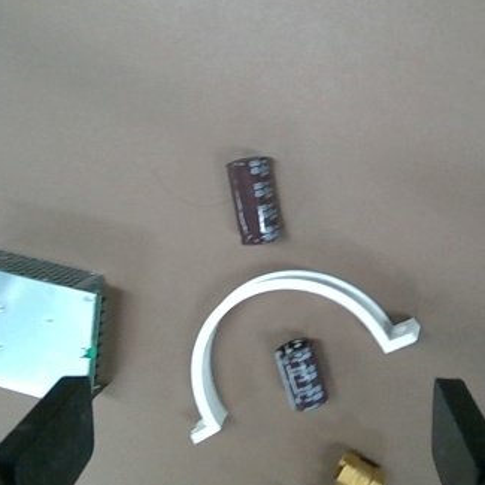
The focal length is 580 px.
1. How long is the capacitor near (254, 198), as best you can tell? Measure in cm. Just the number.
6.3
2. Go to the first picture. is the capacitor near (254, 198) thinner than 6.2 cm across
Yes
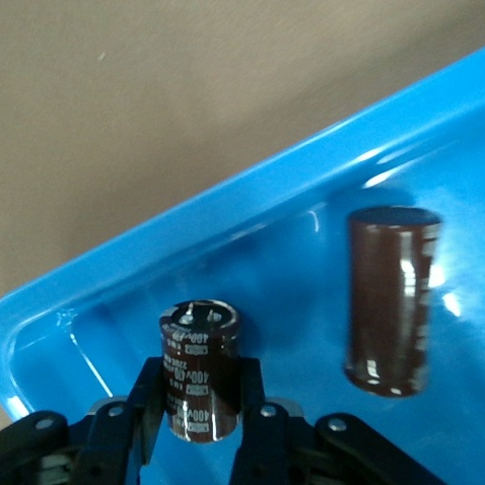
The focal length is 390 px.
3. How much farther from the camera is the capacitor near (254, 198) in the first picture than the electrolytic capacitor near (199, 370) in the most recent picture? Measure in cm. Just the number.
27.9
